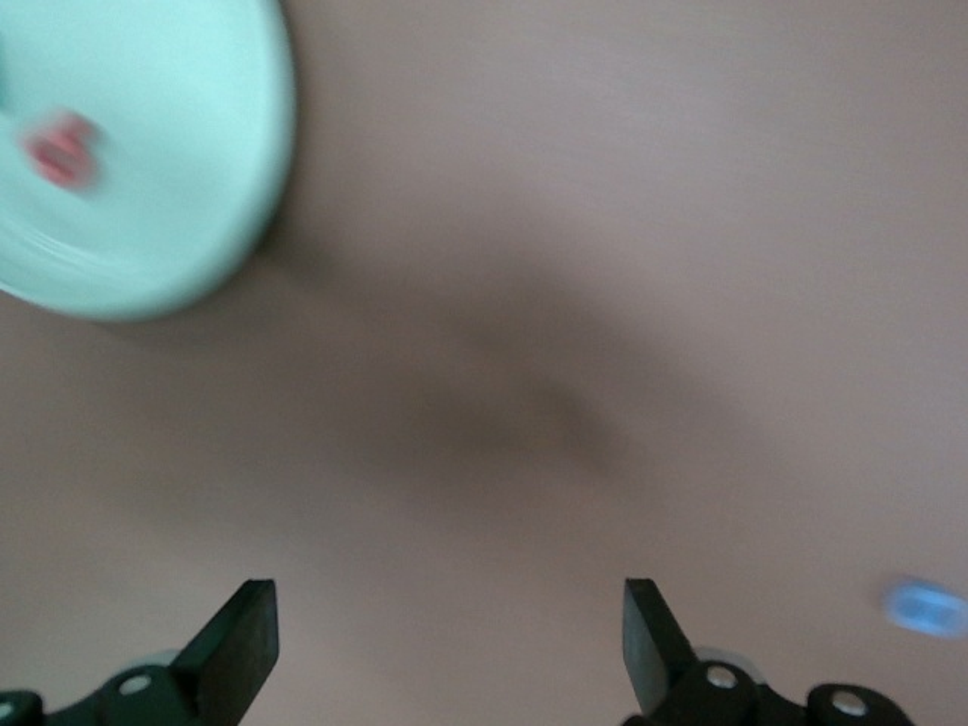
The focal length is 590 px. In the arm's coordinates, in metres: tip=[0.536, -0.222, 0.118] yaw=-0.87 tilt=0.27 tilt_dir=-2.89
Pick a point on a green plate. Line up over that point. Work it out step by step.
Green plate: pixel (167, 150)
Going straight down, the gripper lands at: (497, 414)
Error right in the picture ≈ -0.147 m
Error up in the picture ≈ 0.124 m
Picture right, in the arm's axes = (cos(yaw), sin(yaw)) = (cos(-0.87), sin(-0.87)) = (0.645, -0.764)
Picture up, in the arm's axes = (-sin(yaw), cos(yaw)) = (0.764, 0.645)
Move = error right × picture right + error up × picture up = -0.147 × (0.645, -0.764) + 0.124 × (0.764, 0.645) = (0.000, 0.192) m
New position = tip + move = (0.536, -0.222) + (0.000, 0.192) = (0.536, -0.030) m
Length of the move = √(0.000² + 0.192²) = 0.192 m
Lined up already (within 0.02 m)? 0.192 ≥ 0.02, so no
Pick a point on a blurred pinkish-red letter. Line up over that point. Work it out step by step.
Blurred pinkish-red letter: pixel (61, 148)
Going straight down, the gripper lands at: (497, 414)
Error right in the picture ≈ -0.196 m
Error up in the picture ≈ 0.126 m
Picture right, in the arm's axes = (cos(yaw), sin(yaw)) = (cos(-0.87), sin(-0.87)) = (0.645, -0.764)
Picture up, in the arm's axes = (-sin(yaw), cos(yaw)) = (0.764, 0.645)
Move = error right × picture right + error up × picture up = -0.196 × (0.645, -0.764) + 0.126 × (0.764, 0.645) = (-0.030, 0.231) m
New position = tip + move = (0.536, -0.222) + (-0.030, 0.231) = (0.506, 0.009) m
Length of the move = √((-0.030)² + 0.231²) = 0.233 m
Lined up already (within 0.02 m)? 0.233 ≥ 0.02, so no
